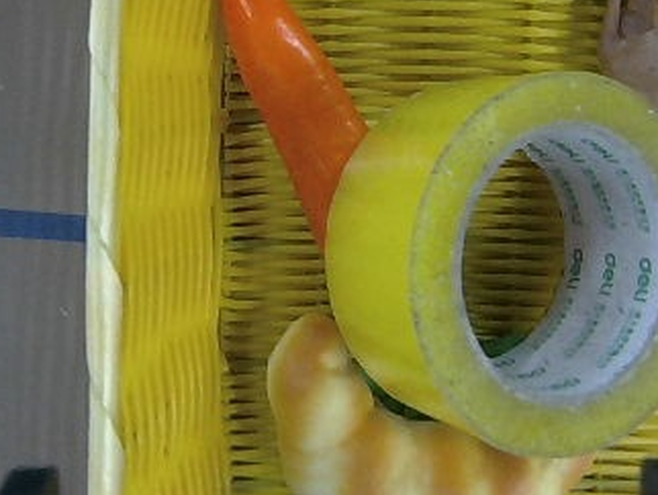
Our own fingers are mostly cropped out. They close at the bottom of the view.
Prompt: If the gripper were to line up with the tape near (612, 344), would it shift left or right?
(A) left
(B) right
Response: B

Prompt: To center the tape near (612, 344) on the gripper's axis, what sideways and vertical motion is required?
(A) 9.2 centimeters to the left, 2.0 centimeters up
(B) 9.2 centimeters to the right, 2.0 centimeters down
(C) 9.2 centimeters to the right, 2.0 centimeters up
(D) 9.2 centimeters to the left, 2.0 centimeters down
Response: B

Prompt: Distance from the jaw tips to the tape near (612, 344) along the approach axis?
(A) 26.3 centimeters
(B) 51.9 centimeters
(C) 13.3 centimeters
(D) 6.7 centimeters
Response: C

